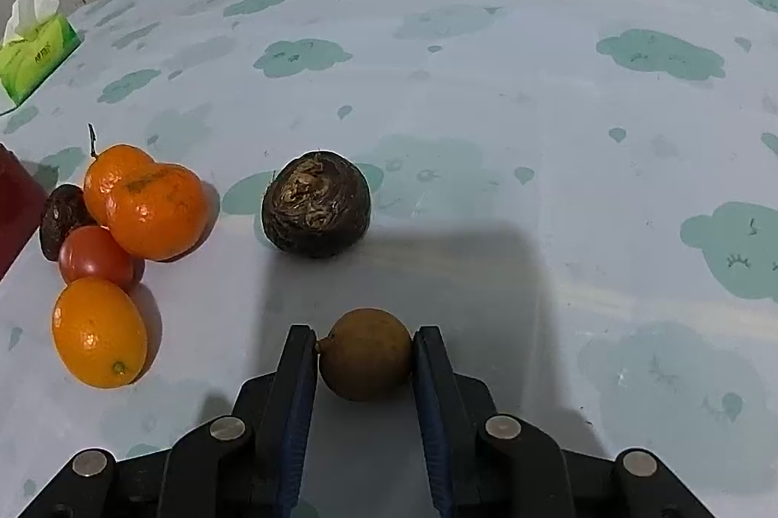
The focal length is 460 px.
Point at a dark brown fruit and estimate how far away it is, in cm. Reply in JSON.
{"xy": [319, 203], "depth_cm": 14.8}
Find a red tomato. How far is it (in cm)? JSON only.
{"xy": [90, 250], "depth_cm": 15.8}
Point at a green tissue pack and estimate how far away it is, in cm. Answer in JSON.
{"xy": [40, 37], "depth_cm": 42.9}
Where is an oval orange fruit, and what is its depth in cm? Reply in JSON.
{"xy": [98, 331], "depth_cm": 12.9}
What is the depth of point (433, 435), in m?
0.081
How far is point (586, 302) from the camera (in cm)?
12.4
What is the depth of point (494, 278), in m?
0.138
